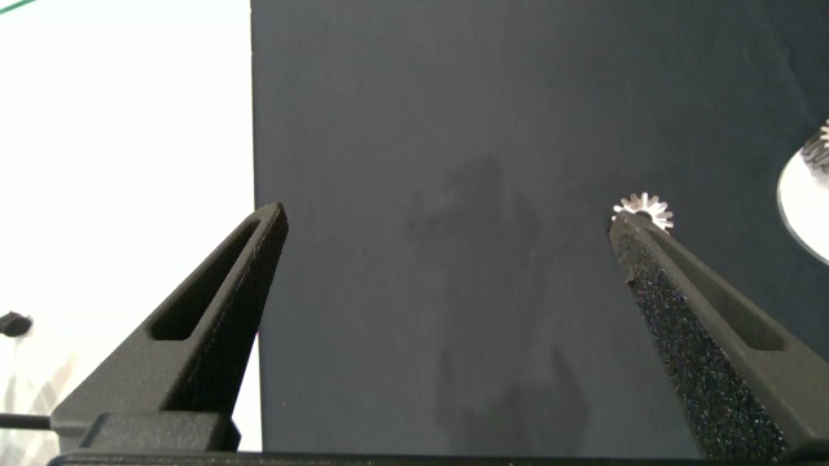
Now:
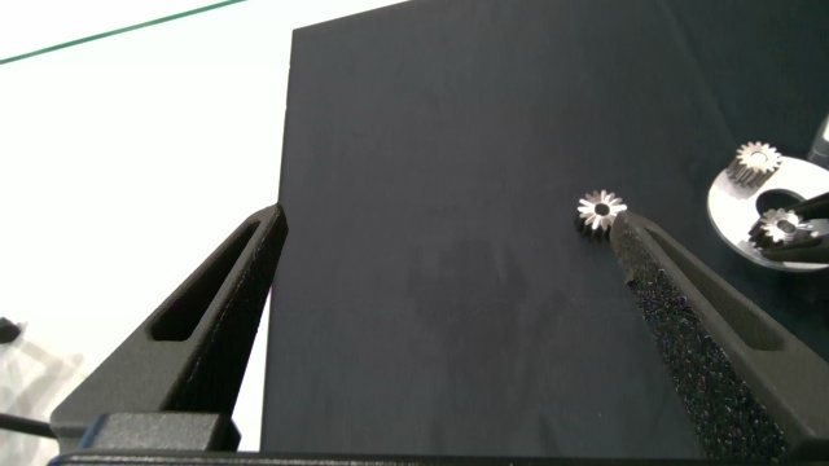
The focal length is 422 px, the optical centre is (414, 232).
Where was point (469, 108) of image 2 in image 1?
[471, 82]
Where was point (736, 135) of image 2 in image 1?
[814, 103]
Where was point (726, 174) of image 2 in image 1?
[802, 157]
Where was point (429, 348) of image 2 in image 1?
[440, 392]
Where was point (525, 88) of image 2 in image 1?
[539, 52]
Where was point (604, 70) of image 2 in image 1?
[638, 22]
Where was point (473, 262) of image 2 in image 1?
[486, 284]
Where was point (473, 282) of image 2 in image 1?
[487, 310]
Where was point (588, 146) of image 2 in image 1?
[621, 128]
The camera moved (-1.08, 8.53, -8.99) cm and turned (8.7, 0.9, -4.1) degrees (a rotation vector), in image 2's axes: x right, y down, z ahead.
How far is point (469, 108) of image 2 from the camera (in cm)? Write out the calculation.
In image 1: (471, 82)
Lens distortion: small
Without the rotation = (471, 82) rotated by (-8.7, -0.9, 4.1) degrees = (470, 155)
Parallax in y = 155 - 108 = 47 px
Pixels from centre = 155 - 232 = -77 px
Depth = (focal length * move down - pixels from centre * move ahead) / parallax = (422 * 8.53 - (-77) * (-8.99)) / 47 = (3599.66 - 692.23) / 47 = 2907.43 / 47 = 61.9 cm
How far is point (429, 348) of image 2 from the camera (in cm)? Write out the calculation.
In image 1: (440, 392)
Lens distortion: small
Without the rotation = (440, 392) rotated by (-8.7, -0.9, 4.1) degrees = (420, 472)
Parallax in y = 472 - 348 = 124 px
Pixels from centre = 472 - 232 = 240 px
Depth = (focal length * move down - pixels from centre * move ahead) / parallax = (422 * 8.53 - 240 * (-8.99)) / 124 = (3599.66 - (-2157.6)) / 124 = 5757.26 / 124 = 46.4 cm
